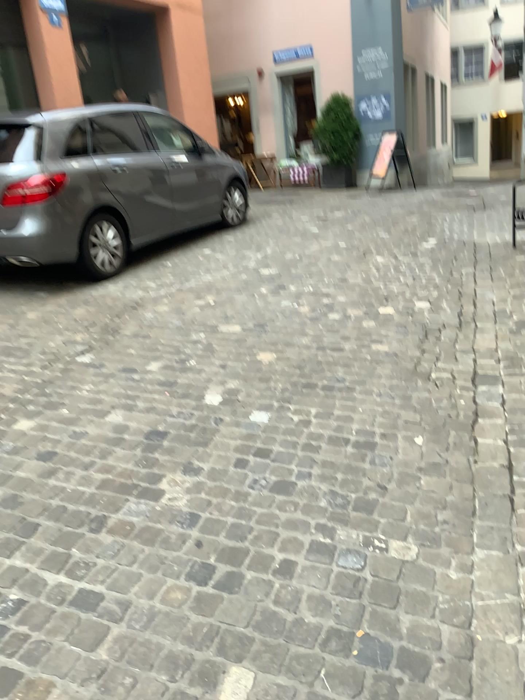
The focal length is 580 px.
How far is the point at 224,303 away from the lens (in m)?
4.60

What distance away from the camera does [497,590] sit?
1.77m

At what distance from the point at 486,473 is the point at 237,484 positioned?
996 millimetres

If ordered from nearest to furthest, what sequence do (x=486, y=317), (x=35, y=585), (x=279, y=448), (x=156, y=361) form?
(x=35, y=585), (x=279, y=448), (x=156, y=361), (x=486, y=317)

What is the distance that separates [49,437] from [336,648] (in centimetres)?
171

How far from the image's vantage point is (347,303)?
4.41 m

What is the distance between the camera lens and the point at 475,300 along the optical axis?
4.29m

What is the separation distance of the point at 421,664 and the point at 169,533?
931 millimetres

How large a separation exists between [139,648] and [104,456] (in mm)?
1050

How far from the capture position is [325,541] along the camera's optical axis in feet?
6.54

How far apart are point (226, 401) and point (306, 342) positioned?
911mm

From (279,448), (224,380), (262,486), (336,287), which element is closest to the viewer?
(262,486)

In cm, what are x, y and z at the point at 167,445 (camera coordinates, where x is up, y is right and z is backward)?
(-47, -43, -262)

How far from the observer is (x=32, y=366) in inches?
141

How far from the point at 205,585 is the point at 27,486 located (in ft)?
3.18

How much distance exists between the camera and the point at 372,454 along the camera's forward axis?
2479 millimetres

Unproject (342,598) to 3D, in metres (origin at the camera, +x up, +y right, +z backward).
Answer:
(-0.78, 0.24, -1.76)

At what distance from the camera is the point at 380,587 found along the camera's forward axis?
1791 mm

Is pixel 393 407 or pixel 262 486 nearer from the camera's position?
pixel 262 486

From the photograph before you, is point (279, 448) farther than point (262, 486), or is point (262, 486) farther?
point (279, 448)

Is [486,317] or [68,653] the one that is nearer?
[68,653]

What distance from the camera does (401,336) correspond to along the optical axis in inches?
146

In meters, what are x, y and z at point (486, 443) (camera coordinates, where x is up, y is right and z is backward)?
(-0.44, 0.98, -2.52)
